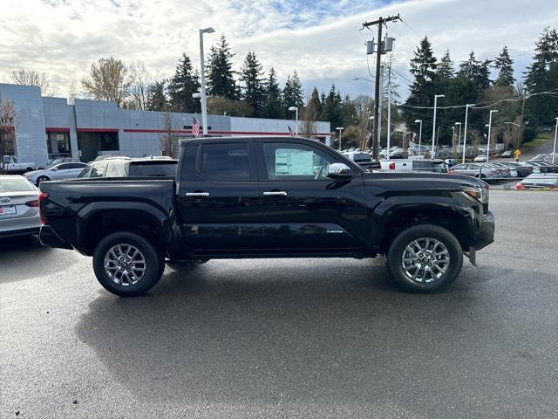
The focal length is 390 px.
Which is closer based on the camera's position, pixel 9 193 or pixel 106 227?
pixel 106 227

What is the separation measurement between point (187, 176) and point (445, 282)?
3.49 metres

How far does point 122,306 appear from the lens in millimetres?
4738

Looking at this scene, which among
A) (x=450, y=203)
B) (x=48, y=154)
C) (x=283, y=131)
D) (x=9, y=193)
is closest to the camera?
(x=450, y=203)

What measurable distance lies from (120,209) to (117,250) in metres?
0.54

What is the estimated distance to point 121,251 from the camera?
196 inches

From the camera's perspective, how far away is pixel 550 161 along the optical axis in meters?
57.0

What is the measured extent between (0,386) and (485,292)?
5.14 m

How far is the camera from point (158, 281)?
5270 mm

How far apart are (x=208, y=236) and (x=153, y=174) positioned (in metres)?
4.75

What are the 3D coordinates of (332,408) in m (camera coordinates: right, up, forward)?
(0.38, -1.41, 2.77)

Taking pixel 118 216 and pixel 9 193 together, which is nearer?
pixel 118 216

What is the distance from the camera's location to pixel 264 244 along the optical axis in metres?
4.91

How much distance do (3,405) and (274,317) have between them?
246cm

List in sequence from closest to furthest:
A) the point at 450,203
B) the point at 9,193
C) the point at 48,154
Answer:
1. the point at 450,203
2. the point at 9,193
3. the point at 48,154

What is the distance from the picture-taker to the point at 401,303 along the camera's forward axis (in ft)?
15.2

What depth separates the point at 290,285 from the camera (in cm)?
539

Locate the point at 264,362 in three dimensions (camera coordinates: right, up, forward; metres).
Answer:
(-0.12, -1.33, 3.39)

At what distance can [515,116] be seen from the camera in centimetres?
7425

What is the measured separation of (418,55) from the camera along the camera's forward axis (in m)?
78.9

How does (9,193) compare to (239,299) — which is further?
(9,193)

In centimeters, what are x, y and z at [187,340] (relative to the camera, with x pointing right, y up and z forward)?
(-89, -128, 382)

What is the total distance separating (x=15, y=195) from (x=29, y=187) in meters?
0.84
